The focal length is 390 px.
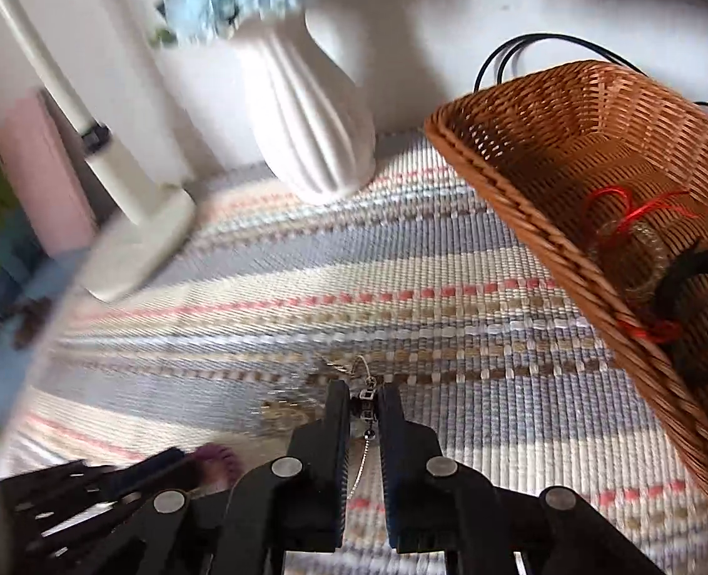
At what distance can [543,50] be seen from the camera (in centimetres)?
26.9

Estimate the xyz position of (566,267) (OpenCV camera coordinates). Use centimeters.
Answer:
(8.4, -0.8, 13.6)

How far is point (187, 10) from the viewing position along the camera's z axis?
6.98 inches

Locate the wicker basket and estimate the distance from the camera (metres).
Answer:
(528, 229), 0.153 metres

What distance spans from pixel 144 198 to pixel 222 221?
0.117 metres

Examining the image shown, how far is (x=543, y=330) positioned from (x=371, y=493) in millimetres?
123

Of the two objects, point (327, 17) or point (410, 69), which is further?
point (410, 69)

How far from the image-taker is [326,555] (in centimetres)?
15.0

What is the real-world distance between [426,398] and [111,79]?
47.0 cm

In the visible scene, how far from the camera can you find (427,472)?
0.250 ft

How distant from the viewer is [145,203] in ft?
1.258

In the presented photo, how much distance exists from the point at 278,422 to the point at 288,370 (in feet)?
0.110

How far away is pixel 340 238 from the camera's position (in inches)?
11.29

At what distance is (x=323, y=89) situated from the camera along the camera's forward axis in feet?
0.808

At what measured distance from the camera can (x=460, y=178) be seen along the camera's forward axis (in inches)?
11.35

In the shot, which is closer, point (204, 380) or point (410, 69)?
point (204, 380)

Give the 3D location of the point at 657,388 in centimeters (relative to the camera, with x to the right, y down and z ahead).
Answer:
(10.0, 3.3, 9.4)

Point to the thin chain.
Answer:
(364,409)

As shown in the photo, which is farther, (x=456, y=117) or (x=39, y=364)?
(x=39, y=364)
